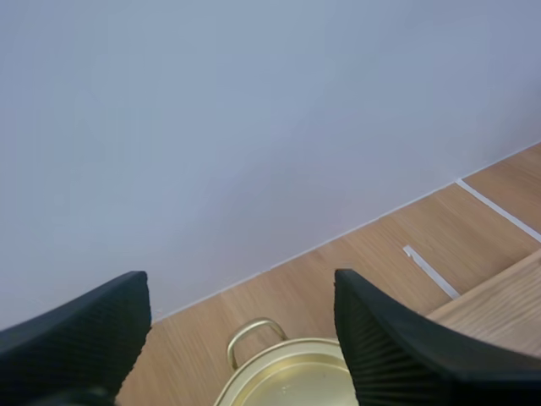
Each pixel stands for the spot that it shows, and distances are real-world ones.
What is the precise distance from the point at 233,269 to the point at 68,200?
0.677ft

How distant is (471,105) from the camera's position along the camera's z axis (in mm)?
395

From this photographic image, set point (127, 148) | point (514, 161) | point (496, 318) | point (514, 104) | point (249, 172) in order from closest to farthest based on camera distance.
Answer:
point (127, 148)
point (249, 172)
point (496, 318)
point (514, 104)
point (514, 161)

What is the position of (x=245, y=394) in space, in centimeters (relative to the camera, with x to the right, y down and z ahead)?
(-2.5, 15.3, 26.0)

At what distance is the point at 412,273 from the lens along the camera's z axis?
0.413m

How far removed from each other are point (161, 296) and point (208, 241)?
88 millimetres

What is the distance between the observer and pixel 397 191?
1.492 ft

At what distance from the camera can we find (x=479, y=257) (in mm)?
424

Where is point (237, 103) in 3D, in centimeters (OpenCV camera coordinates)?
(-2.9, -7.2, 24.0)

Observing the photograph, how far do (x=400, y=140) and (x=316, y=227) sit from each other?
143mm

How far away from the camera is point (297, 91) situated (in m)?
0.259

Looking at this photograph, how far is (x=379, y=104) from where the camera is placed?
0.316 meters

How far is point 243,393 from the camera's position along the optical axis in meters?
0.260

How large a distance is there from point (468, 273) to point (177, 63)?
40.5cm

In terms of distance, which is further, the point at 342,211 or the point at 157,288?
the point at 342,211

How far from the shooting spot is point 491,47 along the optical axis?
0.338 m

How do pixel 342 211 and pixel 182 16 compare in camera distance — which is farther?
pixel 342 211

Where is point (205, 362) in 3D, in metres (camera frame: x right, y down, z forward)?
(-0.076, 0.172, 0.350)

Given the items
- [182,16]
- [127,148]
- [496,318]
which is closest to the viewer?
[182,16]

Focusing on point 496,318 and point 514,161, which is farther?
point 514,161

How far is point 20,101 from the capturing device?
0.175m

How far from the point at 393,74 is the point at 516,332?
0.299m

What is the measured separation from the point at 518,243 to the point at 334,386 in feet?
1.121
